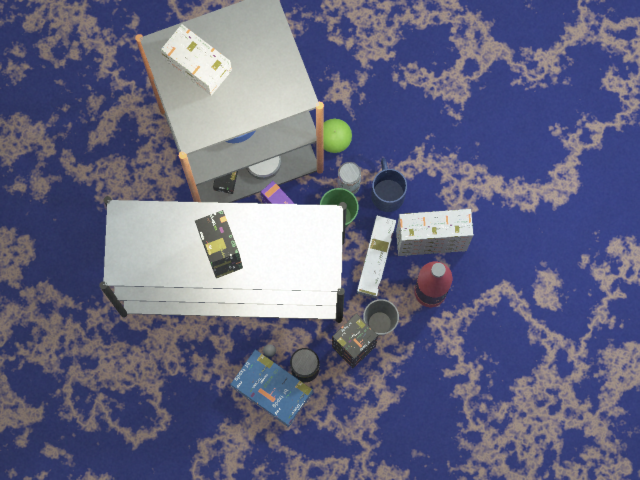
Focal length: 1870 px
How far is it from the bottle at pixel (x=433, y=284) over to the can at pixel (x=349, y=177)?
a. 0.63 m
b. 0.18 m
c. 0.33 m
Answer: c. 0.33 m
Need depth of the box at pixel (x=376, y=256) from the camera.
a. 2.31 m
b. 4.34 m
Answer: b. 4.34 m
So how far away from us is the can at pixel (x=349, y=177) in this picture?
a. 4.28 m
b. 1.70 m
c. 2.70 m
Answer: a. 4.28 m
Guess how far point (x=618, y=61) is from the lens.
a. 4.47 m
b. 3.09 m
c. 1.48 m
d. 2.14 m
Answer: a. 4.47 m
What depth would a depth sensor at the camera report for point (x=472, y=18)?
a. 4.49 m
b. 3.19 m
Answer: a. 4.49 m
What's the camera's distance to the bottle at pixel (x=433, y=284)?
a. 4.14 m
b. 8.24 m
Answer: a. 4.14 m
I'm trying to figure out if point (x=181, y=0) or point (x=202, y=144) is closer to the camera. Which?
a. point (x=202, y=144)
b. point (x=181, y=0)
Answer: a. point (x=202, y=144)
